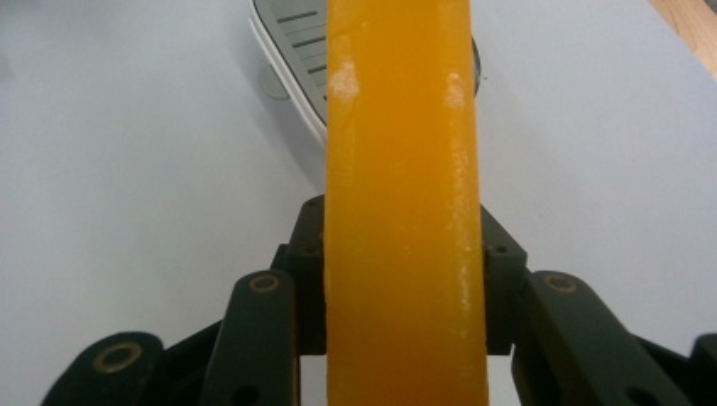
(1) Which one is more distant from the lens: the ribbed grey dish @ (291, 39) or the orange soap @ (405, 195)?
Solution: The ribbed grey dish
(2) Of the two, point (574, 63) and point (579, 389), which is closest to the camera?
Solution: Point (579, 389)
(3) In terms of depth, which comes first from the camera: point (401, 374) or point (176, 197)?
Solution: Point (401, 374)
